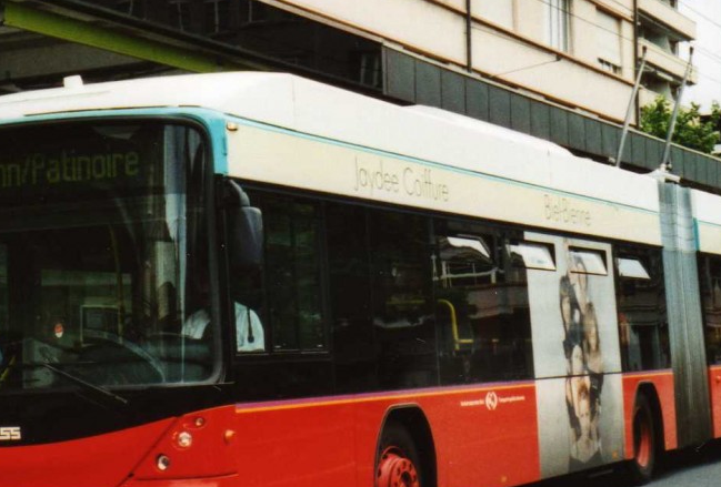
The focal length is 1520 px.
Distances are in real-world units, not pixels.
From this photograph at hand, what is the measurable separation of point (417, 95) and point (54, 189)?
1244cm

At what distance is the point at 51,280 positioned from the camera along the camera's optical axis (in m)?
8.24

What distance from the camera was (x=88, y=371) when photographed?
8.15 meters

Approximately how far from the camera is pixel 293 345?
9.03 meters

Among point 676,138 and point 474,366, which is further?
point 676,138

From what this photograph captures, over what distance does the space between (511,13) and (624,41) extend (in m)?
7.23

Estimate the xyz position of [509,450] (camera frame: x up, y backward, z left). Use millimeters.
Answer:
(-1637, -12029, -1173)

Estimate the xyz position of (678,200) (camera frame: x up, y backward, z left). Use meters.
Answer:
(0.49, -17.05, -3.55)

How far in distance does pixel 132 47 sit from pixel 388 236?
5.73 metres

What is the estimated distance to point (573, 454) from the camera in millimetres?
13410

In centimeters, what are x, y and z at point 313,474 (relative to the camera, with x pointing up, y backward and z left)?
(-138, -911, 28)

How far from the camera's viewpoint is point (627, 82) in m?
37.5

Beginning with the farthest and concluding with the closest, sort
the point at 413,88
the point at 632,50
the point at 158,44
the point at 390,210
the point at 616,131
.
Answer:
the point at 632,50
the point at 616,131
the point at 413,88
the point at 158,44
the point at 390,210

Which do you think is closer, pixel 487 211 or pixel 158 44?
pixel 487 211

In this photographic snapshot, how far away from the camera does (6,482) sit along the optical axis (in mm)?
8256

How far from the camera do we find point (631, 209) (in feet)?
51.1

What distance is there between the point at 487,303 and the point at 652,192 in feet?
16.6

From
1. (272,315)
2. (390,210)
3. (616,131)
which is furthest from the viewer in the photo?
(616,131)

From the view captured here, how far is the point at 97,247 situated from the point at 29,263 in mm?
417

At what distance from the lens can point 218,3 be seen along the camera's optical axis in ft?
52.2

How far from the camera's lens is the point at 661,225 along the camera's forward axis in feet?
53.8

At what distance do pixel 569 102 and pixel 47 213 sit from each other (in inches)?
1023

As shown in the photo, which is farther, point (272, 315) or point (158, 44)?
point (158, 44)
